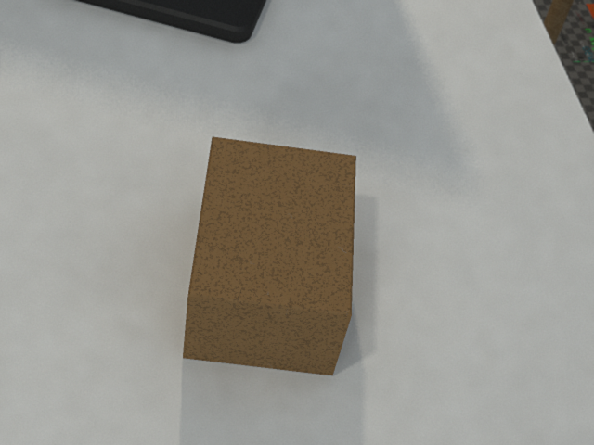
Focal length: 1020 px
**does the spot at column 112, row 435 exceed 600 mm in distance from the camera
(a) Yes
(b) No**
b

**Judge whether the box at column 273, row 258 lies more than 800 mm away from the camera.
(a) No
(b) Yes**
a

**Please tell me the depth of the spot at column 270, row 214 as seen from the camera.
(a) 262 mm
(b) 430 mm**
b

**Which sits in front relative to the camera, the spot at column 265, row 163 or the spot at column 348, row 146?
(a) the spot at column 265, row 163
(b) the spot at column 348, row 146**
a

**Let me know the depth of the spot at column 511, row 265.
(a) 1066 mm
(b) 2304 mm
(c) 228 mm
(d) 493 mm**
d

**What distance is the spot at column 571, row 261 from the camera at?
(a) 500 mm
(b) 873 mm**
a

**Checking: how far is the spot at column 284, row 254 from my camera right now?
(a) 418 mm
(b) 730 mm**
a

